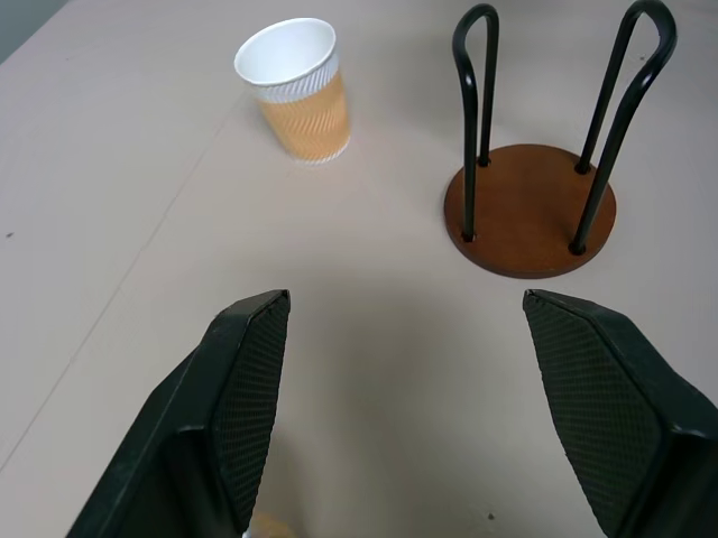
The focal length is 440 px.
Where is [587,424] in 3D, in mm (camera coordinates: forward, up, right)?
(77, -27, 40)

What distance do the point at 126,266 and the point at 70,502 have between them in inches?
6.61

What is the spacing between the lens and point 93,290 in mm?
345

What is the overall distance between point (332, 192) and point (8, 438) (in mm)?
283

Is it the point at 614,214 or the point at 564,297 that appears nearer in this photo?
the point at 564,297

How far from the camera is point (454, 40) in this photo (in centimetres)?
19.8

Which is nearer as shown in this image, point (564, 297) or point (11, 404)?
point (564, 297)

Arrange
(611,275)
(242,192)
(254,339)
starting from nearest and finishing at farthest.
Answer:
(254,339) < (611,275) < (242,192)

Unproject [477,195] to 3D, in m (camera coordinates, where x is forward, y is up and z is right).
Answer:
(0.299, 0.051, 0.080)

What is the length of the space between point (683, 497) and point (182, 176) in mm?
398

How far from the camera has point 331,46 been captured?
0.292 meters

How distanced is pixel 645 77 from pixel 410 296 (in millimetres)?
165

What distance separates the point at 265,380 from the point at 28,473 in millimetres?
299

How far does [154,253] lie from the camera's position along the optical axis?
0.349 m

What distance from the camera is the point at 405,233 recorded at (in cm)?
30.6

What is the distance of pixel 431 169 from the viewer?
0.328 metres

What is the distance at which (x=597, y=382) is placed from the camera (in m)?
0.074

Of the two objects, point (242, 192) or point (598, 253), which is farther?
point (242, 192)

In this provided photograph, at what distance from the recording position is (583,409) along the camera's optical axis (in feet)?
0.256

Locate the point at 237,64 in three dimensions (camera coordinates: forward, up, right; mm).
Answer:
(303, 143, -84)

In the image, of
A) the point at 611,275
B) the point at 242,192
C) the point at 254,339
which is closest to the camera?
the point at 254,339

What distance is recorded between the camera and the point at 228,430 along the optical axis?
65mm

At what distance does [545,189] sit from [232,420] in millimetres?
274
